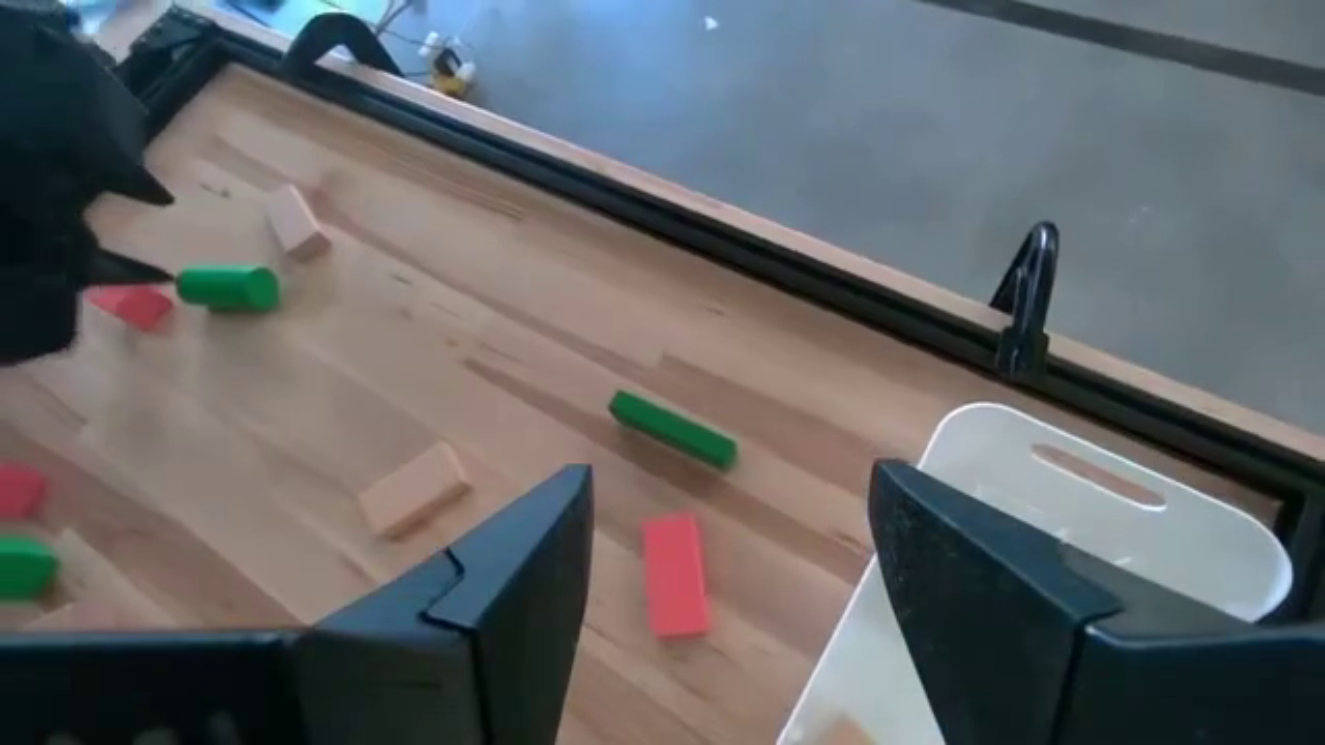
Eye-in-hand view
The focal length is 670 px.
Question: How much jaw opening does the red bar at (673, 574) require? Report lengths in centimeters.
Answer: 3.1cm

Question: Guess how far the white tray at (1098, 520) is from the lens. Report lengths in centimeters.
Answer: 32.5cm

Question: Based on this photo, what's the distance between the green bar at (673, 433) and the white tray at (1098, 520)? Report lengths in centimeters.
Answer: 21.8cm

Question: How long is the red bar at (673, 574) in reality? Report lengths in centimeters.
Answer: 6.4cm

